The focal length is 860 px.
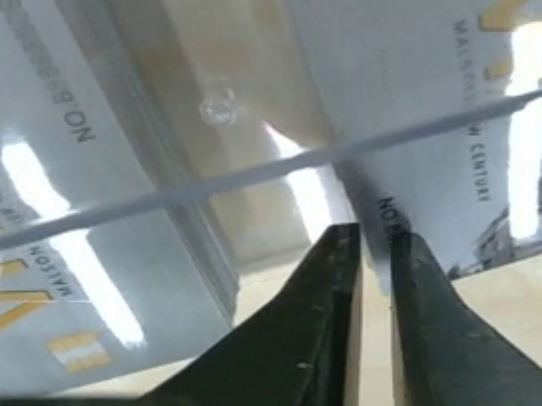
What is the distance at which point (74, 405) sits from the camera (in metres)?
0.04

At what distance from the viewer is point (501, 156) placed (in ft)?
0.44

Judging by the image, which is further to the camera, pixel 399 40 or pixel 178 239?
pixel 178 239

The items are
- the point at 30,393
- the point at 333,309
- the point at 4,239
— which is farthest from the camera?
the point at 30,393

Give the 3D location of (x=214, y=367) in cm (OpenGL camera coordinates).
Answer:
(-0.5, -1.6, -8.9)

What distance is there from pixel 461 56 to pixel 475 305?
0.118 ft

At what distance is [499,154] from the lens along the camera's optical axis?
0.13 m

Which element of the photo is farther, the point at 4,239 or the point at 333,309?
the point at 4,239

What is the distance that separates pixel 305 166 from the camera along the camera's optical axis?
0.474 ft

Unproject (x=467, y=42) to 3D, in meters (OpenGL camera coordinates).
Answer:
(0.027, 0.022, -0.117)

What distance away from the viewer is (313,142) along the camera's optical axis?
0.14 meters

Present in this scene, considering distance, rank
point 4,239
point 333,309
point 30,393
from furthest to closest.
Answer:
point 30,393
point 4,239
point 333,309

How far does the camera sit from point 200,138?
0.15m

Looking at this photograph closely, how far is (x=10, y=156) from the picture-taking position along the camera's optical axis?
12.3cm

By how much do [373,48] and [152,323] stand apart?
0.223ft

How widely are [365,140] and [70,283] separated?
5.4 cm

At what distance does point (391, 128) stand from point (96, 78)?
0.140 feet

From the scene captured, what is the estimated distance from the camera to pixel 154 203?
13.5cm

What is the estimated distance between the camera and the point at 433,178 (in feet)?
0.45

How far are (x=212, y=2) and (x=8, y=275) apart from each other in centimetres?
5.4

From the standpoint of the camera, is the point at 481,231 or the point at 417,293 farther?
the point at 481,231

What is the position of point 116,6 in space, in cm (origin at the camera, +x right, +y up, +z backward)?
(-2.2, 2.8, -12.6)
